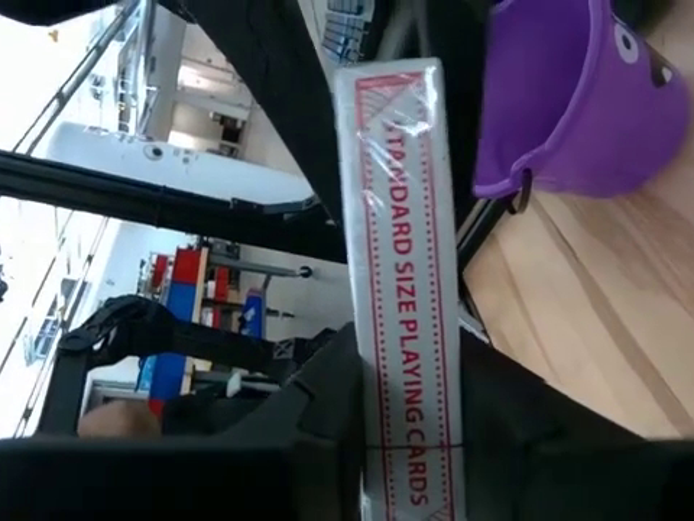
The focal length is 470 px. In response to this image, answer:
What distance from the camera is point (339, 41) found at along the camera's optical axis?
1.016m

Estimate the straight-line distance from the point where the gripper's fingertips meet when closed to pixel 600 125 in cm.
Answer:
26.7

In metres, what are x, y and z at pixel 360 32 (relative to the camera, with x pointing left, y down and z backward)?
(-0.026, -0.423, -0.874)

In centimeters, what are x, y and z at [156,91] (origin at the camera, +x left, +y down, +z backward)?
(180.6, -160.2, -451.6)

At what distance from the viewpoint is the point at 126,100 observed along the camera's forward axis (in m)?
4.416

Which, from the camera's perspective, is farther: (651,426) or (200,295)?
(200,295)

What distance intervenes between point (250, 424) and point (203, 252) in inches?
152.47

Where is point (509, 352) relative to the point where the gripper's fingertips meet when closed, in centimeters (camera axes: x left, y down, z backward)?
(-15.9, 7.8, -38.3)

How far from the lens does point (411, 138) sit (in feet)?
0.259

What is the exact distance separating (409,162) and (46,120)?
4282 millimetres

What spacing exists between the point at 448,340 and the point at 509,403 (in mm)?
16

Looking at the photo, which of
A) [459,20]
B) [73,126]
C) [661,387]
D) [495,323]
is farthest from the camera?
[73,126]

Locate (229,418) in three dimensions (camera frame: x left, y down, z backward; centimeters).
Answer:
(66.4, 89.5, -266.2)

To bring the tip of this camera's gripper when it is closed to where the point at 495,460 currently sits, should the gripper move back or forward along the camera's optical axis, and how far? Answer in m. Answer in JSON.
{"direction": "back", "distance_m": 0.037}

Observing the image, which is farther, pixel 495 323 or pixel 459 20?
pixel 495 323

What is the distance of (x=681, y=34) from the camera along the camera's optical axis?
14.41 inches

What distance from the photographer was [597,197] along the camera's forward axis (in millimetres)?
390

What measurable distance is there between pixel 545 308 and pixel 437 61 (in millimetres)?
422

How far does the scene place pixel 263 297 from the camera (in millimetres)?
4008

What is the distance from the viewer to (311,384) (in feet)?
0.242

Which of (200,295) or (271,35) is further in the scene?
(200,295)

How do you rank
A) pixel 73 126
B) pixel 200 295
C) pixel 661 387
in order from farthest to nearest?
pixel 73 126 → pixel 200 295 → pixel 661 387

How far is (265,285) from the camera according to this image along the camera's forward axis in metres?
4.304

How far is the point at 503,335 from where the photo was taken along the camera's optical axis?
0.504 meters

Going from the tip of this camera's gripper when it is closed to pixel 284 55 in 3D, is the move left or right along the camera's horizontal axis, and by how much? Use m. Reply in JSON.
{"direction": "left", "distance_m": 0.026}

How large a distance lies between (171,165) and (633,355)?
4.177m

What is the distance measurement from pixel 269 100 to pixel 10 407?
16.008 feet
